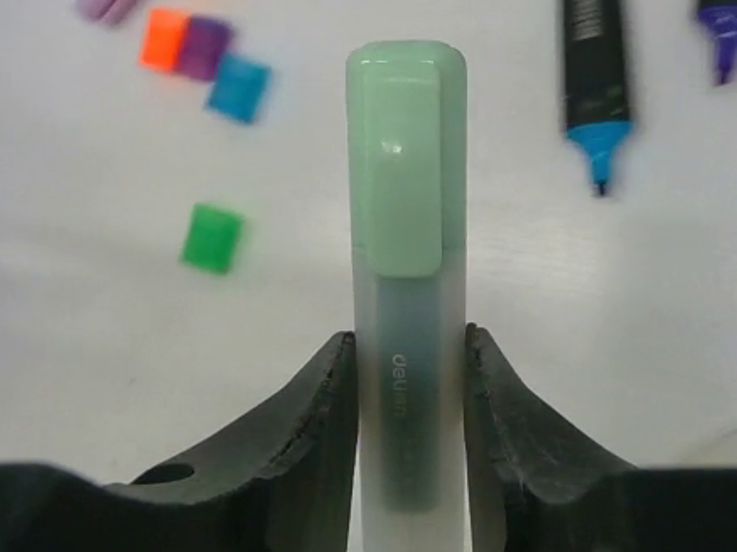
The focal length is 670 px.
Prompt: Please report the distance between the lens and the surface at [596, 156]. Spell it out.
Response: twenty-four centimetres

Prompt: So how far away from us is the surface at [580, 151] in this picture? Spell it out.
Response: twenty-six centimetres

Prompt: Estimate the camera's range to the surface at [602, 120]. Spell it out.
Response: twenty-four centimetres

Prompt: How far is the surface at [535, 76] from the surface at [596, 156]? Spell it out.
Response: five centimetres

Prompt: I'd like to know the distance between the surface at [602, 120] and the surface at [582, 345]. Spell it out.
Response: nine centimetres

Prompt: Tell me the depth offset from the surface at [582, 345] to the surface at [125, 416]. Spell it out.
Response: twelve centimetres

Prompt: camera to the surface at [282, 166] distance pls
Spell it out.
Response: thirty-three centimetres

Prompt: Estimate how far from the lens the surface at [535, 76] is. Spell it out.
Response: twenty-seven centimetres

